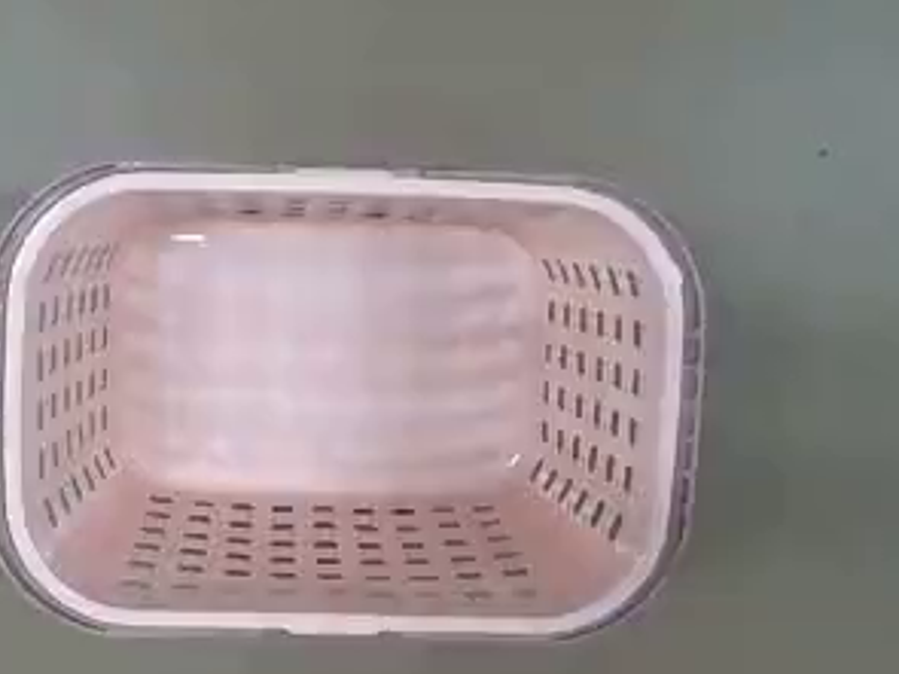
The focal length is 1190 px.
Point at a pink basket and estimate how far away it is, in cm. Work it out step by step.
Pixel: (336, 178)
Opposite edges: (338, 634), (343, 168)
Size in the image = √((343 − 338)² + (634 − 168)²) = 466 px
Real size ≈ 20.0 cm
Distance = focal length × real size / size in the image = 1190 × 20.0 / 466 = 51.1 cm
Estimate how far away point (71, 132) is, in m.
0.65
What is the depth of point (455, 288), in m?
0.66
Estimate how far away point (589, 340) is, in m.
0.58
